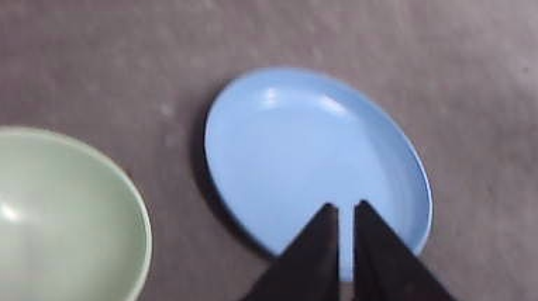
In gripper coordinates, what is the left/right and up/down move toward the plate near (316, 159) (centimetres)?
left: 2.7 cm, down: 18.9 cm
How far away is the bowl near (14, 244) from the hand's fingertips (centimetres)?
about 33.2 cm
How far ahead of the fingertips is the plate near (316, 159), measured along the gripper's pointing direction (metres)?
about 0.371 m
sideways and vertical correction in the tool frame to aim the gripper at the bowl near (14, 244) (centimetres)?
left: 19.7 cm, down: 15.9 cm
